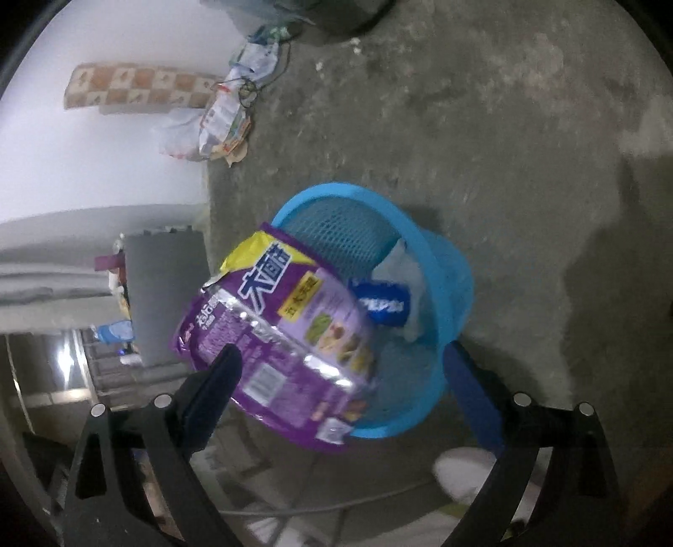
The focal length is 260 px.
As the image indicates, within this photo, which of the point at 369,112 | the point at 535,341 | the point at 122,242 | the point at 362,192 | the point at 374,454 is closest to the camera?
the point at 362,192

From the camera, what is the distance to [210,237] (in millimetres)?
1075

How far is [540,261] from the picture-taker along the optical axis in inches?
11.87

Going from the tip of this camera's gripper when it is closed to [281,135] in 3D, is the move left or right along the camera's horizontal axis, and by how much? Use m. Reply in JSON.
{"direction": "left", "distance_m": 0.179}

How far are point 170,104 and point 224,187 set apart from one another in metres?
0.53

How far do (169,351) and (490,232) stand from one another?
3.671 ft

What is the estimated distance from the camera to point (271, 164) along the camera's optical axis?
2.269 feet

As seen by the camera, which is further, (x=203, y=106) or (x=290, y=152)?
(x=203, y=106)

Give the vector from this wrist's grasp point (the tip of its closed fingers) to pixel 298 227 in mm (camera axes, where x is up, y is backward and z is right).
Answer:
(102, -195, -58)

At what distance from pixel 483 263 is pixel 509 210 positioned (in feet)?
0.31

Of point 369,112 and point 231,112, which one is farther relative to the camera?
point 231,112

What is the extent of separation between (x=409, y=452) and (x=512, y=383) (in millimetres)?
292

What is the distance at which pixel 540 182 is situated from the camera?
0.921ft

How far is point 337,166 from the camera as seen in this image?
0.53 meters

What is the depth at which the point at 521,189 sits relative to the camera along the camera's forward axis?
304mm

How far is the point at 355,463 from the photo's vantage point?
588 millimetres

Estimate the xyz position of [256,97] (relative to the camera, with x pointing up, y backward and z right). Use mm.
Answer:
(630, -702, -301)

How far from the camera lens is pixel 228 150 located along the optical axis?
799 mm

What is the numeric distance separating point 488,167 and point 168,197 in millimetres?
1165

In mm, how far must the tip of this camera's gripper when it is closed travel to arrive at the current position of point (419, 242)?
109

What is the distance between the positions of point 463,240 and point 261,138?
26.96 inches

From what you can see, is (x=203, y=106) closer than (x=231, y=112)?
No

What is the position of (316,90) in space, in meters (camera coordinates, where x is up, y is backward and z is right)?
(0.487, -0.538, -0.067)

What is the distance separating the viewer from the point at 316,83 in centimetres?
53.5

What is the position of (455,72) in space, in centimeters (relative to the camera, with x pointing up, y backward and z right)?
(37.1, -32.0, 20.2)

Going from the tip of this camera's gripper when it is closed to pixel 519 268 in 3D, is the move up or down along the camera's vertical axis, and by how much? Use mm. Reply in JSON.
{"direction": "up", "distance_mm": 53}

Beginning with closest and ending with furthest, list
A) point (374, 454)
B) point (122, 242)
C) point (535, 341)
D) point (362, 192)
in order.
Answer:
1. point (362, 192)
2. point (535, 341)
3. point (374, 454)
4. point (122, 242)
